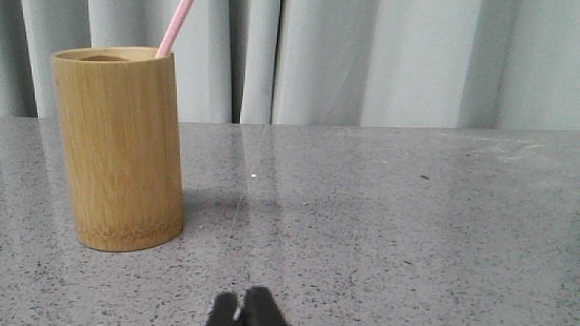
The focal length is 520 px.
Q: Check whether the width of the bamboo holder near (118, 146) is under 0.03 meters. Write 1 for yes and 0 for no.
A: 0
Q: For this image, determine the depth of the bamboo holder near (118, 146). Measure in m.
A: 0.324 meters
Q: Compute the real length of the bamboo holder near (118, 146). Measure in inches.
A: 5.8 inches
